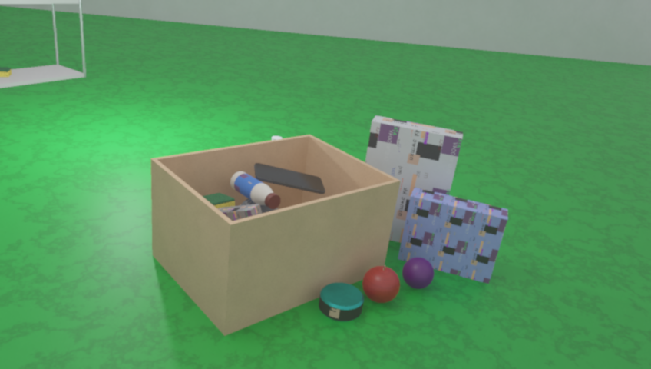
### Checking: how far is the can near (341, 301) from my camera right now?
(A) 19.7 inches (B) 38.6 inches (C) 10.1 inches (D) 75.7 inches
(B)

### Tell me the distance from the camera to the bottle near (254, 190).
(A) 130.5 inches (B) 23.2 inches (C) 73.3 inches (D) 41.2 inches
(D)

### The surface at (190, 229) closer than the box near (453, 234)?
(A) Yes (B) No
(A)

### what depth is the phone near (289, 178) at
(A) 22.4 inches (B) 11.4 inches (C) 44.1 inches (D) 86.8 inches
(C)

